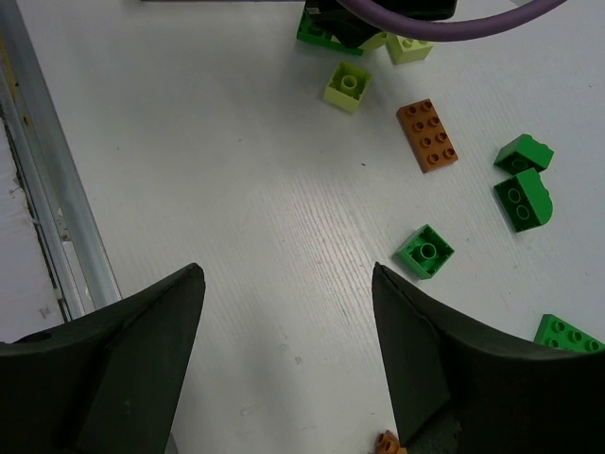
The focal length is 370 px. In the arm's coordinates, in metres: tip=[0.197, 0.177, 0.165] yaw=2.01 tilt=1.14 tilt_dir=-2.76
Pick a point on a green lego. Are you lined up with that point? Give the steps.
Green lego: pixel (424, 251)
Spot straight below the gripper: (272, 299)
Gap right in the picture ≈ 0.124 m
Gap up in the picture ≈ 0.040 m
Picture right, in the arm's axes = (cos(yaw), sin(yaw)) = (cos(2.01), sin(2.01)) = (-0.425, 0.905)
Picture up, in the arm's axes = (-sin(yaw), cos(yaw)) = (-0.905, -0.425)
Move = gap right · picture right + gap up · picture up = 0.124 · (-0.425, 0.905) + 0.040 · (-0.905, -0.425) = (-0.089, 0.095) m
New position = tip + move = (0.197, 0.177) + (-0.089, 0.095) = (0.108, 0.272) m
Distance to move = √((-0.089)² + 0.095²) = 0.130 m
Lined up (within 0.02 m)? 0.130 ≥ 0.02, so no
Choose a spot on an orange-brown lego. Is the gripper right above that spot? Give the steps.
Orange-brown lego: pixel (427, 134)
Spot straight below the gripper: (272, 299)
Gap right in the picture ≈ 0.134 m
Gap up in the picture ≈ 0.146 m
Picture right, in the arm's axes = (cos(yaw), sin(yaw)) = (cos(2.01), sin(2.01)) = (-0.425, 0.905)
Picture up, in the arm's axes = (-sin(yaw), cos(yaw)) = (-0.905, -0.425)
Move = gap right · picture right + gap up · picture up = 0.134 · (-0.425, 0.905) + 0.146 · (-0.905, -0.425) = (-0.189, 0.059) m
New position = tip + move = (0.197, 0.177) + (-0.189, 0.059) = (0.008, 0.236) m
Distance to move = √((-0.189)² + 0.059²) = 0.198 m
Lined up (within 0.02 m)? 0.198 ≥ 0.02, so no
